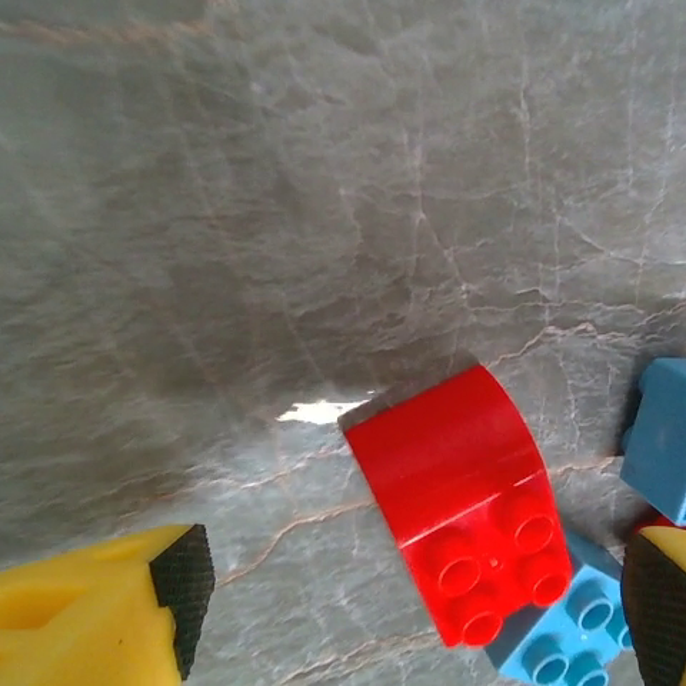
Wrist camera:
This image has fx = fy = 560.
Q1. A hand reaching in from which edge of the photo is less likely to knock the red curved brick near 460,493, right or left?
A1. left

Q2. If the photo is rotated 180 degrees, on which side of the red curved brick near 460,493 does the small light blue brick near 568,642 appear, right or left?
A2. left

